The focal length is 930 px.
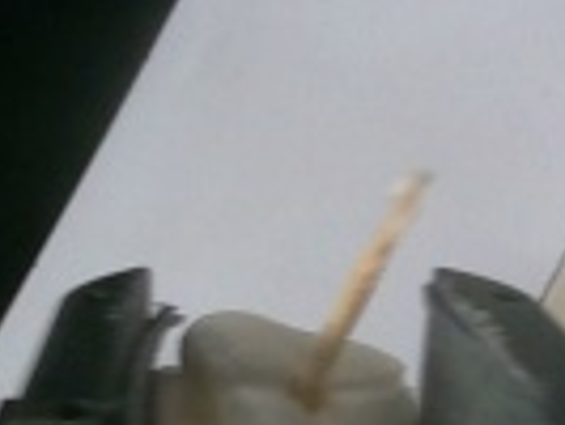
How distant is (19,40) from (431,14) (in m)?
0.70

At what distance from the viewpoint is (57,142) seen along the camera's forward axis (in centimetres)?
96.5

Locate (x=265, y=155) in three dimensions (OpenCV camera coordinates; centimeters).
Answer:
(-0.8, -2.2, 36.3)

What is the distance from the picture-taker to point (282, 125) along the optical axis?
0.36 meters

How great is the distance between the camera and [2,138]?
947 millimetres

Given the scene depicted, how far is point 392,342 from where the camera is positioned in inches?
10.41

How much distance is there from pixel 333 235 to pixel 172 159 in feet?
0.45

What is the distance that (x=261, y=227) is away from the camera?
340 mm

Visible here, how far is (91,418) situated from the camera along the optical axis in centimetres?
7.6

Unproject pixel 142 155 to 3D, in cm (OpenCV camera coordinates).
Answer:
(-6.8, -2.7, 44.6)

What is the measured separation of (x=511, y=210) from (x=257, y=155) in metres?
0.13

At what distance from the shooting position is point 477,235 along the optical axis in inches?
10.26

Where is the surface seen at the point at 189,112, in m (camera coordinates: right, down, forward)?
(-0.044, -0.045, 0.430)

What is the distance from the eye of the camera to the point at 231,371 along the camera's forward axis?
4.58 inches

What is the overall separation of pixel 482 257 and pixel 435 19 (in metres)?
0.10

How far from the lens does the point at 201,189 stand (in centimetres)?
38.6
